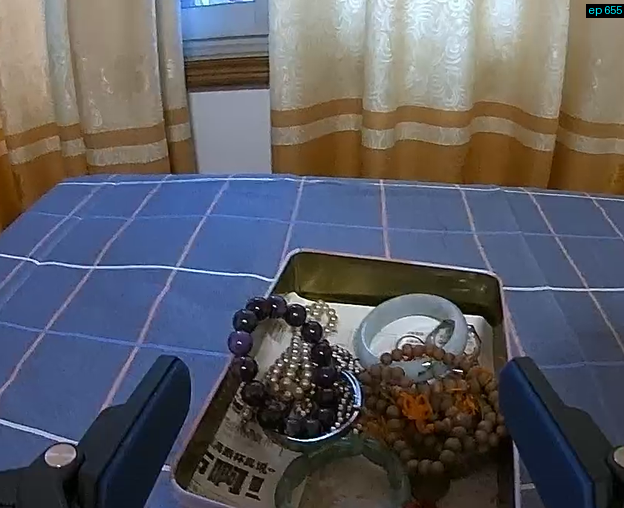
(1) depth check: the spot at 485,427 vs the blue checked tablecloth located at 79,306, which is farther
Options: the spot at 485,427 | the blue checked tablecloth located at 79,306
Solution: the blue checked tablecloth located at 79,306
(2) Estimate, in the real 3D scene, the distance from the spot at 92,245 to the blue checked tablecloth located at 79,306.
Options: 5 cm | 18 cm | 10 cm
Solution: 10 cm
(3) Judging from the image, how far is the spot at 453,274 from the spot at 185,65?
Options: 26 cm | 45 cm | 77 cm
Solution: 77 cm
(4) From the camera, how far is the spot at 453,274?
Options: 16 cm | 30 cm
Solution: 30 cm
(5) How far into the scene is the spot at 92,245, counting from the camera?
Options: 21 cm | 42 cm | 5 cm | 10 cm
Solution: 42 cm
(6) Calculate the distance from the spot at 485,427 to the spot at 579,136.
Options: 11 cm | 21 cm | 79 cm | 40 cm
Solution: 79 cm
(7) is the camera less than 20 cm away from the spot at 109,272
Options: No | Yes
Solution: No
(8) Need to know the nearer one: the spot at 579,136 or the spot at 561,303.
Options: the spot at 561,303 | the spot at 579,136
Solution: the spot at 561,303
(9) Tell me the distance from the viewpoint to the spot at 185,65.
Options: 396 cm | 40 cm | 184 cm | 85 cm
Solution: 85 cm
